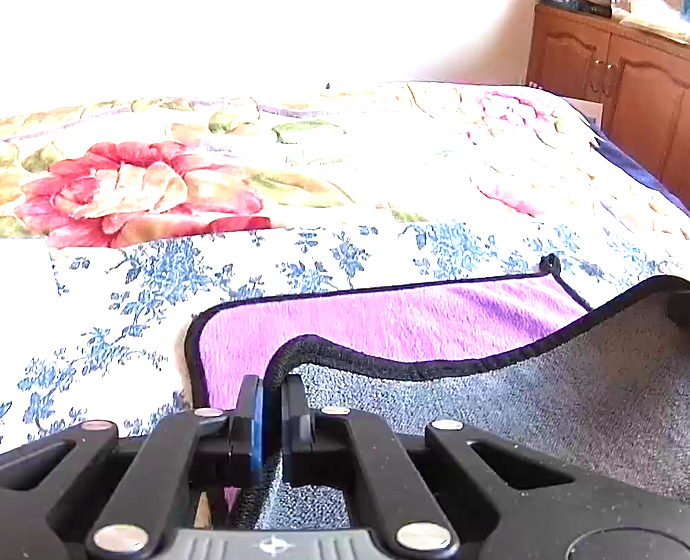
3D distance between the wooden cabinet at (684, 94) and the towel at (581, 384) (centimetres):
114
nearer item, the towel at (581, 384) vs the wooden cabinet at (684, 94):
towel
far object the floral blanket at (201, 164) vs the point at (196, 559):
floral blanket at (201, 164)
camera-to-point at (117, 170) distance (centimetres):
48
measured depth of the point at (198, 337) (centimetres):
26
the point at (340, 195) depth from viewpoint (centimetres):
48
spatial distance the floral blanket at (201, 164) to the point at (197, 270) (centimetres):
22
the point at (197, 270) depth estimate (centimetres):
32
